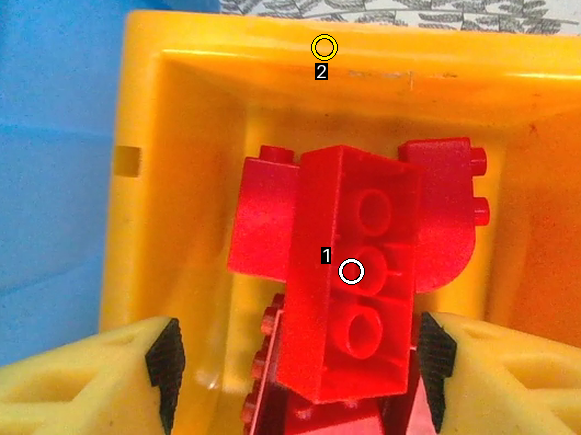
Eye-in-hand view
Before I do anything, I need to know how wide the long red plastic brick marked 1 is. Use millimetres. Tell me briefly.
Looks like 37mm.
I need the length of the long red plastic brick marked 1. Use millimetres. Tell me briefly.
Roughly 66mm.
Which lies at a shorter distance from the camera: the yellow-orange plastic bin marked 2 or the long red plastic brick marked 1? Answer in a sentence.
The yellow-orange plastic bin is closer to the camera.
